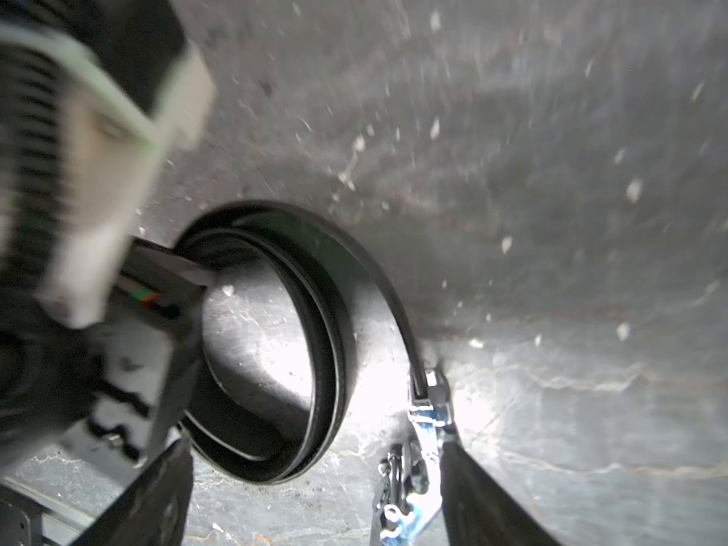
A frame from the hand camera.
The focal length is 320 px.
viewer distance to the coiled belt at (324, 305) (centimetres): 16.4
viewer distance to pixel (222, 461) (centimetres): 16.5
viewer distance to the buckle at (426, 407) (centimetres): 16.2
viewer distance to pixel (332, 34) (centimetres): 16.5
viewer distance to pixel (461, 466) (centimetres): 8.7
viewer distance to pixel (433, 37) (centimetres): 15.7
